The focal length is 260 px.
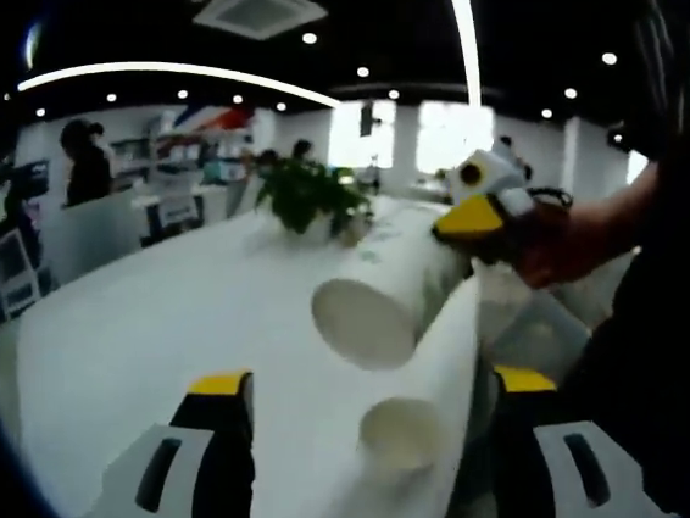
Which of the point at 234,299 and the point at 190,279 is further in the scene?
the point at 190,279

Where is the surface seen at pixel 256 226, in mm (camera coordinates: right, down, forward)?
(-404, -150, 1135)

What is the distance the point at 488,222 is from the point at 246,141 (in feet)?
20.59

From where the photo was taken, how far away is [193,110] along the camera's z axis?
4.02m

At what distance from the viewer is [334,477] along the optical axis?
0.21m

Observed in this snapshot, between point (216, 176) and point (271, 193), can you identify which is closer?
point (271, 193)

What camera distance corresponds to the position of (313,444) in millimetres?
249

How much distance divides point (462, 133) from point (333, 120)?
9.522 feet

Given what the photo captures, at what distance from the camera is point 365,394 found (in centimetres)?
32.6

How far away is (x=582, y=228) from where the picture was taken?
0.16 meters

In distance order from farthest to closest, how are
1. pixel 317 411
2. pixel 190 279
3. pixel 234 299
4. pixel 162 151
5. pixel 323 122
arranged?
pixel 323 122, pixel 162 151, pixel 190 279, pixel 234 299, pixel 317 411

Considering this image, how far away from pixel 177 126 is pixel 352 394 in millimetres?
5613

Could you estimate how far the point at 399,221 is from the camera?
14.2 centimetres

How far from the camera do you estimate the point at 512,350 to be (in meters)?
0.32

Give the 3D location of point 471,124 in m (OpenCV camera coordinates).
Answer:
(2.419, -2.653, 4.168)

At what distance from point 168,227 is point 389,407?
2.92 metres

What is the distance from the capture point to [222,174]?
14.859 feet
